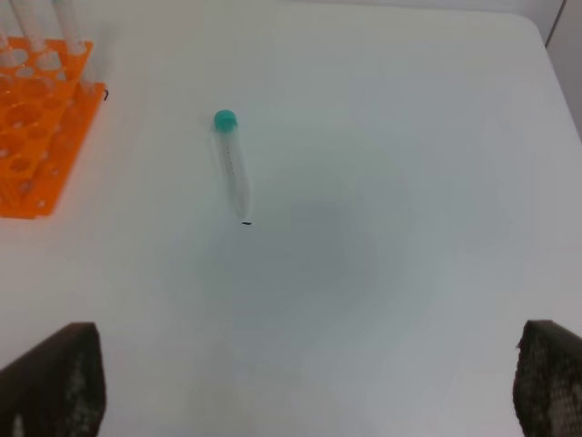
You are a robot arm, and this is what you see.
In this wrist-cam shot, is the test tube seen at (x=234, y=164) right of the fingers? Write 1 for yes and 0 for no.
0

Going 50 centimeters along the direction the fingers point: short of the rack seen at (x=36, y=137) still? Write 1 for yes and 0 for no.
0

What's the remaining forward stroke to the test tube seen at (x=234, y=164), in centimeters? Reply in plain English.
In the pointing direction, the distance still to close between the jaws and the test tube seen at (x=234, y=164) is 40.2 centimeters.

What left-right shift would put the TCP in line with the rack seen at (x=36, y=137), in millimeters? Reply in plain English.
The lateral move that lines the hand up with the rack seen at (x=36, y=137) is 216 millimeters to the left.

